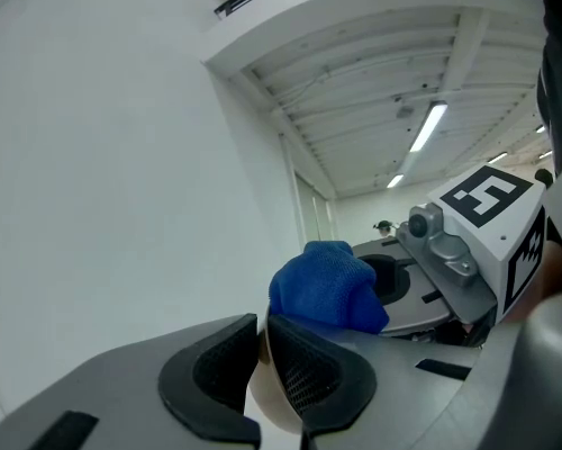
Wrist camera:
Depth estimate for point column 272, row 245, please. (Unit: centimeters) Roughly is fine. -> 113 centimeters
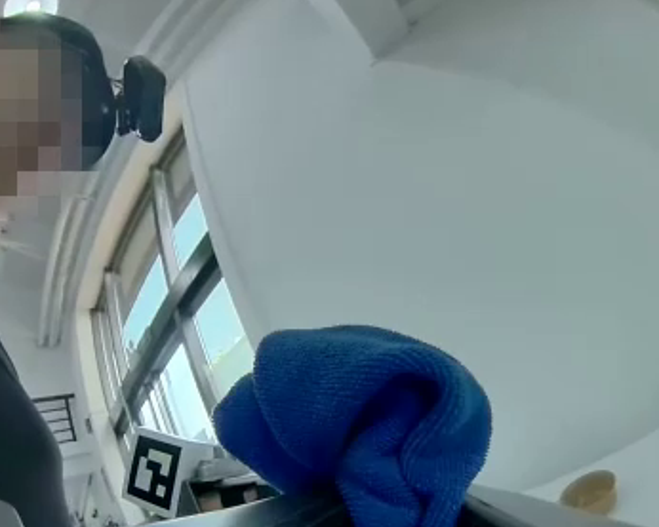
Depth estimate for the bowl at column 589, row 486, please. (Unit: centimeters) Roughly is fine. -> 27 centimeters
